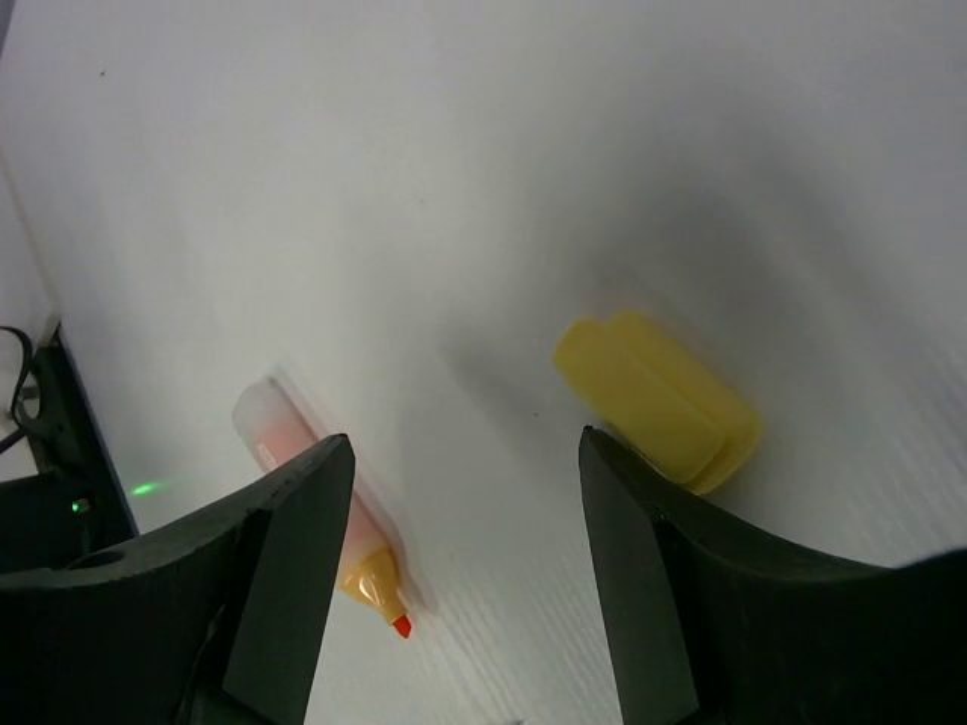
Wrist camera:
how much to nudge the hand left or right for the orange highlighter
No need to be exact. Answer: left by 73 mm
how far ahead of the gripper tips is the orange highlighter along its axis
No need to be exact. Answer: 42 mm
